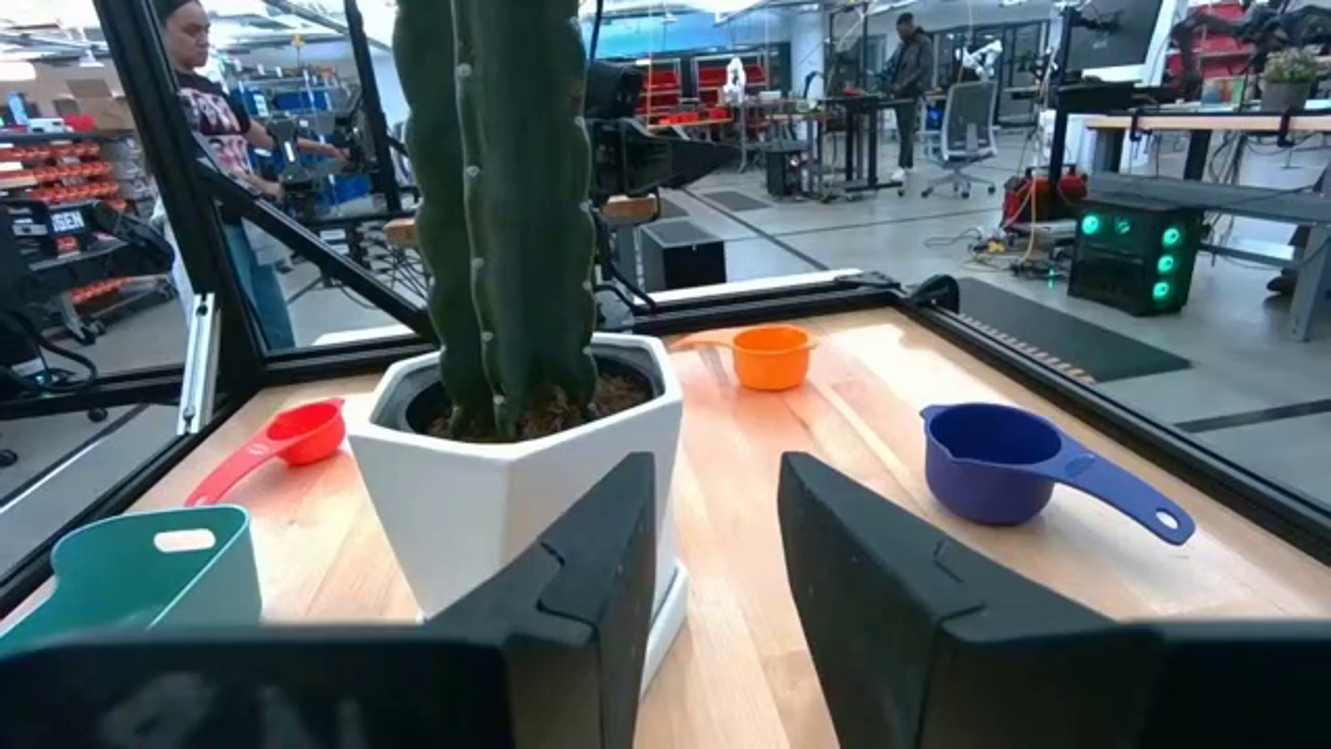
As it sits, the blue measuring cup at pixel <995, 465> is 4.8 cm tall.
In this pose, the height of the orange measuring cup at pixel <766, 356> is 3.5 cm.
